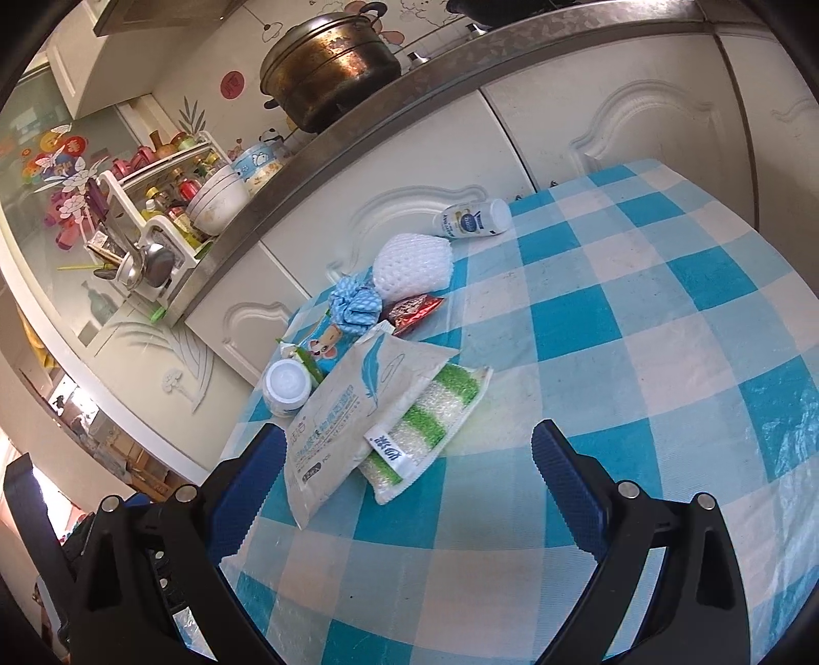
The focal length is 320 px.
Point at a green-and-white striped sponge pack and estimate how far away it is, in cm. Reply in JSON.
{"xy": [405, 451], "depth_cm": 16.0}
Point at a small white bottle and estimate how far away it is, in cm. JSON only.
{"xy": [476, 218], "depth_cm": 31.0}
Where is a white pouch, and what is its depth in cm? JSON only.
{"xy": [382, 375], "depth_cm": 19.0}
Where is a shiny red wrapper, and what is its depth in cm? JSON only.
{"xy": [413, 308], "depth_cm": 27.5}
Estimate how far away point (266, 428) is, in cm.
9.8
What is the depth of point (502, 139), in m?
0.32
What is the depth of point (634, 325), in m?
0.16
